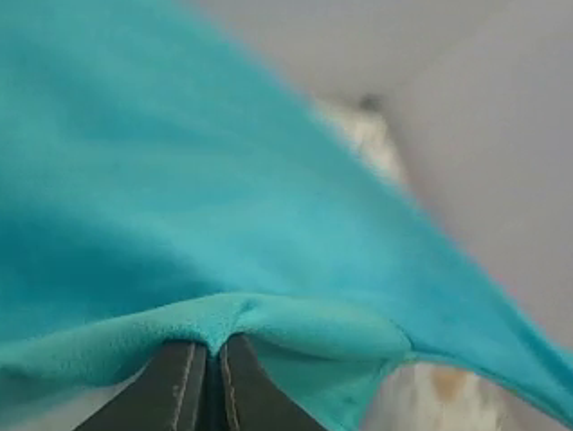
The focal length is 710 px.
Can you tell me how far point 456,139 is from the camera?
3.032ft

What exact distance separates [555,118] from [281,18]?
335mm

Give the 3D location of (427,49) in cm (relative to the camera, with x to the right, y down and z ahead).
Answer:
(17.5, -20.8, 92.3)

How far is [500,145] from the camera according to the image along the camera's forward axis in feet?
2.90

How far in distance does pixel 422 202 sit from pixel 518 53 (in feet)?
0.69

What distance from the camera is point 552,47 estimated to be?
0.85 metres

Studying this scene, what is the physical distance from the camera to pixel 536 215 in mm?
849

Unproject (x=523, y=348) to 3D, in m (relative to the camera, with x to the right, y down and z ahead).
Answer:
(0.155, 0.089, 0.480)

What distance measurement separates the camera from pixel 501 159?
881 millimetres

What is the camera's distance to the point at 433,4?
33.17 inches

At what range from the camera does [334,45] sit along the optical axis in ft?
2.79

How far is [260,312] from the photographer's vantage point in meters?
0.15

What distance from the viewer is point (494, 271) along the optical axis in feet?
2.87

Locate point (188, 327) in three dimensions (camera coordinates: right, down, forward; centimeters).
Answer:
(-1.9, 2.1, 13.3)
